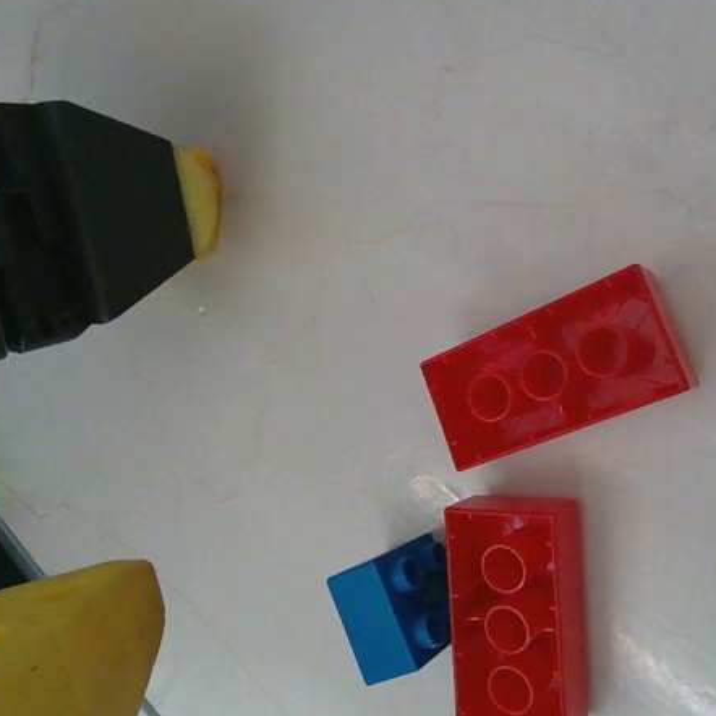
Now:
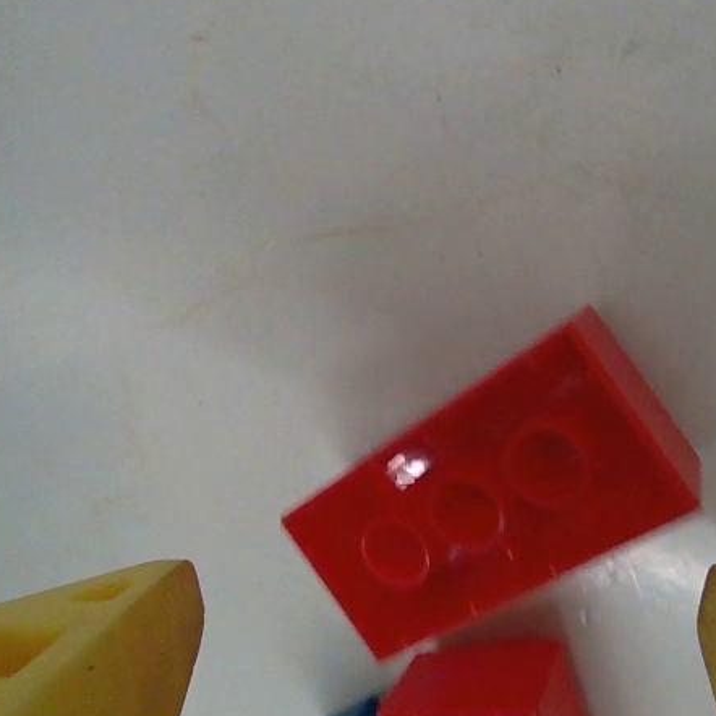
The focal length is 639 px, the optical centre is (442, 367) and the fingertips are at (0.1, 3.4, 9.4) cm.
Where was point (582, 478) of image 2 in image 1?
[621, 363]
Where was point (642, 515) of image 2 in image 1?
[653, 390]
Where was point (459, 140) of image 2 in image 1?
[596, 160]
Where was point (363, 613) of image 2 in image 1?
[457, 435]
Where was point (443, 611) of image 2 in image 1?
[510, 441]
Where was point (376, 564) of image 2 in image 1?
[474, 404]
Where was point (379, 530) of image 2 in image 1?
[482, 381]
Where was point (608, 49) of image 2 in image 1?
[700, 124]
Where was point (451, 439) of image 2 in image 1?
[545, 327]
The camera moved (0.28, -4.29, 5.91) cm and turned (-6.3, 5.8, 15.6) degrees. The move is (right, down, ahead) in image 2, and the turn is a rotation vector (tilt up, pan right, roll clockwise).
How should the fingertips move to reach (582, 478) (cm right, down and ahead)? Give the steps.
Same point in image 1: (621, 363)
Lens distortion: small
With the camera's turn undone = (621, 363) rotated by (6.3, -5.8, -15.6) degrees = (538, 255)
Disparity in y = 255 - 478 = -223 px
Pixels from centre = 255 - 367 = -112 px
Depth = (focal length × move down - pixels from centre × move ahead) / disparity = (639 × (-4.29) - (-112) × 5.91) / (-223) = (-2741.31 - (-661.92)) / (-223) = -2079.39 / (-223) = 9.3 cm
Right of the camera = (x - centre x) × depth / focal length = (582 - 442) × 9.3 / 639 = 2.0 cm
Down from the camera = (y - centre y) × depth / focal length = (478 - 367) × 9.3 / 639 = 1.6 cm
From the fingertips = (right, down, depth) - fingertips = (2.0, 1.6, 9.3) - (0.1, 3.4, 9.4) = (1.9, -1.8, -0.1) cm
If I closed now, would that point be between the fingertips? maybe
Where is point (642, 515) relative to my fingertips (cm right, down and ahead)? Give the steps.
Same point in image 1: (653, 390)
Lens distortion: small
With the camera's turn undone = (653, 390) rotated by (6.3, -5.8, -15.6) degrees = (574, 273)
Disparity in y = 273 - 515 = -242 px
Pixels from centre = 273 - 367 = -94 px
Depth = (focal length × move down - pixels from centre × move ahead) / disparity = (639 × (-4.29) - (-94) × 5.91) / (-242) = (-2741.31 - (-555.54)) / (-242) = -2185.77 / (-242) = 9.0 cm
Right of the camera = (x - centre x) × depth / focal length = (642 - 442) × 9.0 / 639 = 2.8 cm
Down from the camera = (y - centre y) × depth / focal length = (515 - 367) × 9.0 / 639 = 2.1 cm
From the fingertips = (right, down, depth) - fingertips = (2.8, 2.1, 9.0) - (0.1, 3.4, 9.4) = (2.7, -1.3, -0.4) cm
If I closed now, would that point be between the fingertips? maybe
